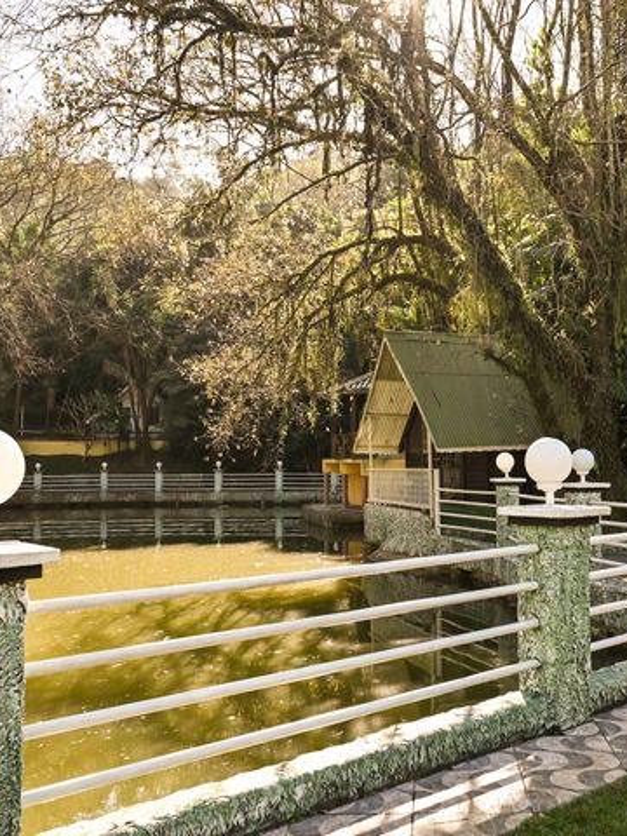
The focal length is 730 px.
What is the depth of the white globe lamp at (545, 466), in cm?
407.0
